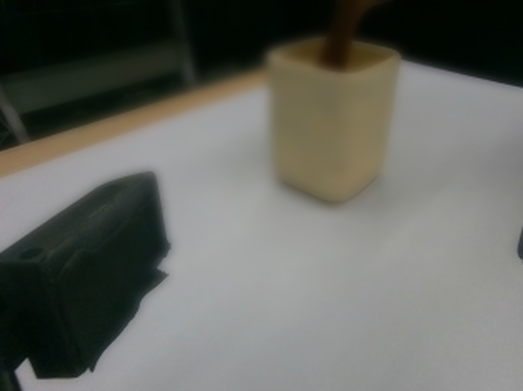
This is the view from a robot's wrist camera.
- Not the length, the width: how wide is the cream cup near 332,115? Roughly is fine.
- 10 centimeters
